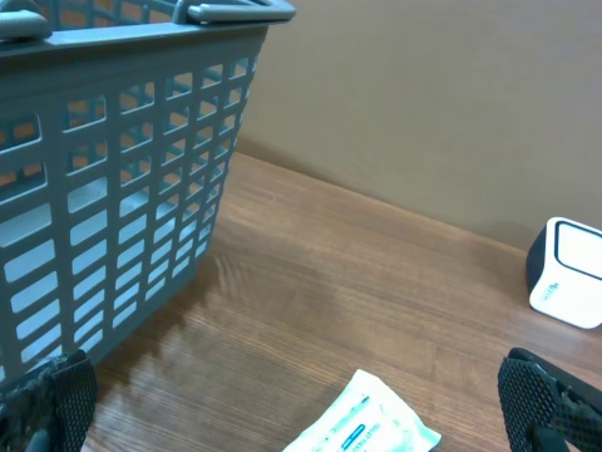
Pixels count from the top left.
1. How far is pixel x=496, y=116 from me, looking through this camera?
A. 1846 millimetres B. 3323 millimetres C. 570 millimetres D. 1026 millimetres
C
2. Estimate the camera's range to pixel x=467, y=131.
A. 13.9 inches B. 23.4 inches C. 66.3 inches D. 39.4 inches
B
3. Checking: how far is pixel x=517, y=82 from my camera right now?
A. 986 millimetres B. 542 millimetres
B
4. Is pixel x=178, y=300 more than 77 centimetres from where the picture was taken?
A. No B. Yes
A
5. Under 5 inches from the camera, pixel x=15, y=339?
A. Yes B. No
B
